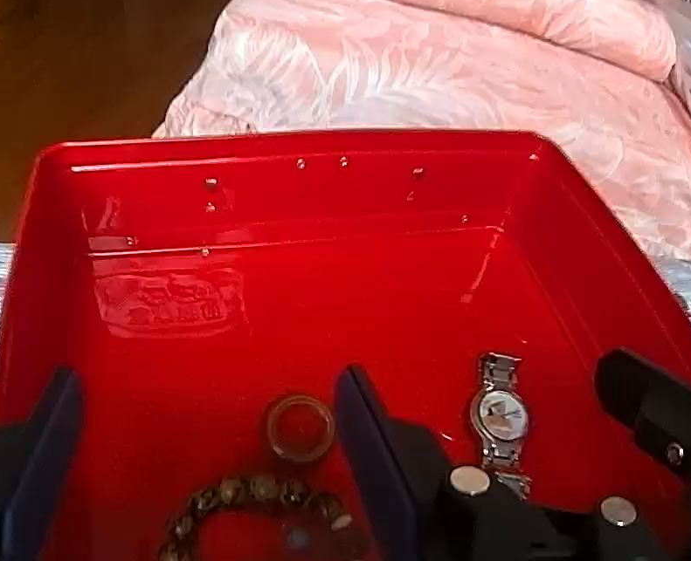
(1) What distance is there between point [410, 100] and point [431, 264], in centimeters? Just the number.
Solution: 34.8
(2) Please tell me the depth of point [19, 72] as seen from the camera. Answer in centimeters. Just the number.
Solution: 121.4
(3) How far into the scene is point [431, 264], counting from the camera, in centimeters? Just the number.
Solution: 27.7
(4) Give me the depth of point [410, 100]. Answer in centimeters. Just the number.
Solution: 56.8
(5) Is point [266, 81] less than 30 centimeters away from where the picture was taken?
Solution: no
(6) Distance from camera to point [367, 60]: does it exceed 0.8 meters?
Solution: no
